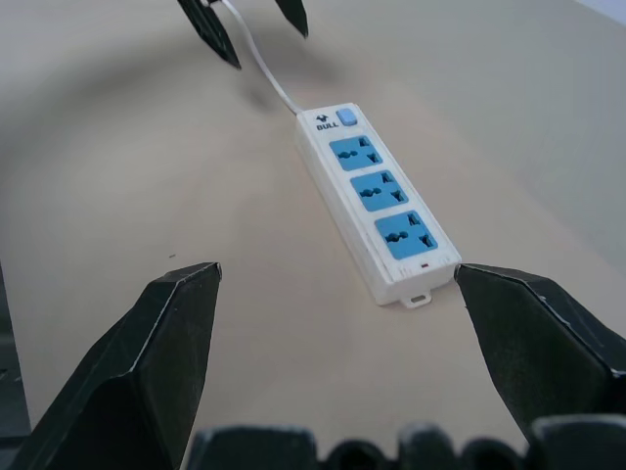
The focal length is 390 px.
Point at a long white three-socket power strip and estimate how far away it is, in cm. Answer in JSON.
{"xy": [405, 255], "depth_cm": 25.4}
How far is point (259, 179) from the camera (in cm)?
32.7
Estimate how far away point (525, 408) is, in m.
0.074
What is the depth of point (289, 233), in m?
0.298
